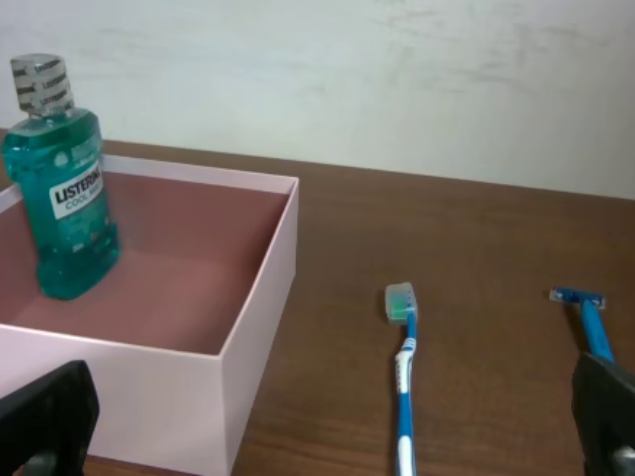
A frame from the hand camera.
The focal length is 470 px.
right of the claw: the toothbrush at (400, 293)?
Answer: yes
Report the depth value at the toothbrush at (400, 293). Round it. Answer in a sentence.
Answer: From the viewpoint of this photo, the toothbrush at (400, 293) is 15 inches away.
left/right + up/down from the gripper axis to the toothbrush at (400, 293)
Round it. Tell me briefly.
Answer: The gripper should go 2 inches right and 6 inches down.
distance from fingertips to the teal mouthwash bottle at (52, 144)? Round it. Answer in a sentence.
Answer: The separation between the fingertips and the teal mouthwash bottle at (52, 144) measures 11 inches.
